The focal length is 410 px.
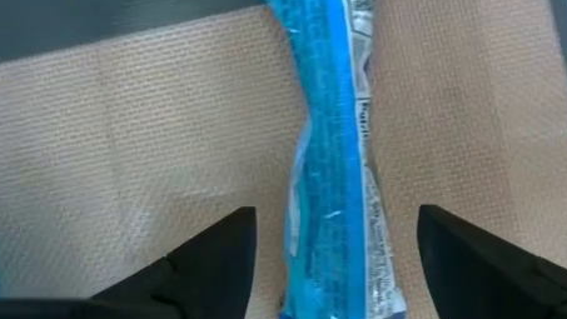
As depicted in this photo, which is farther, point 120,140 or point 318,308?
point 120,140

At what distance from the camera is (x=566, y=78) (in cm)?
13.9

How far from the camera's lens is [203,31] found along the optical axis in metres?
0.146

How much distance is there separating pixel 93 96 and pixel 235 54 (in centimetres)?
5.3

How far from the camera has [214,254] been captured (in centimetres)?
7.6

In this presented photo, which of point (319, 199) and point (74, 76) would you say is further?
point (74, 76)

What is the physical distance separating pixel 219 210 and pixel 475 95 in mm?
100

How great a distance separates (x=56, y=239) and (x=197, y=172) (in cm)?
5.6

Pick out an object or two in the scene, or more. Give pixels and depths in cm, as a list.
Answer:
- blue bar [331,151]: 11.0 cm
- mat [88,177]: 14.8 cm

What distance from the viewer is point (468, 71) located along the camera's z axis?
0.462 feet

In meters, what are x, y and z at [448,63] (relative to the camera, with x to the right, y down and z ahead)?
(0.059, -0.034, 0.141)

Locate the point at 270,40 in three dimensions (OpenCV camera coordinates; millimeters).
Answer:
(-4, -42, 144)

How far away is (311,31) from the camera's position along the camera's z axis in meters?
0.108

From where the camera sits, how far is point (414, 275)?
0.457 feet

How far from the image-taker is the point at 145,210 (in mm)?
146

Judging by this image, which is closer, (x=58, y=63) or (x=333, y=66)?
(x=333, y=66)

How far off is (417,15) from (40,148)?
143 millimetres

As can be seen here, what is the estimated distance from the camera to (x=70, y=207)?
0.486ft
